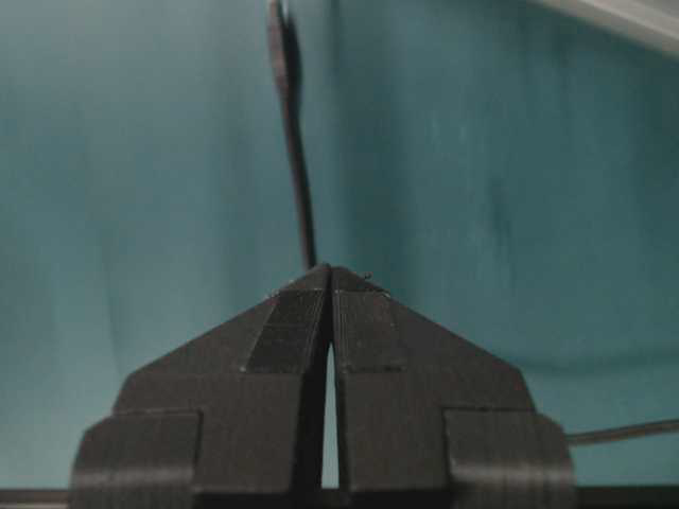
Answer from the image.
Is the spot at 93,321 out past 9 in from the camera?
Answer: yes
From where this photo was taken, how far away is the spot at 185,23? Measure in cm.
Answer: 35.6 cm
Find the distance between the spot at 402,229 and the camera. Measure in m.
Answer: 0.346 m
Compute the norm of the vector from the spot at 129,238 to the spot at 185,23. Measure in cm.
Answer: 11.6 cm
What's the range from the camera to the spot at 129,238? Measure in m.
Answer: 0.370 m
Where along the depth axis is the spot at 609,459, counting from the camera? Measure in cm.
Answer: 33.6 cm
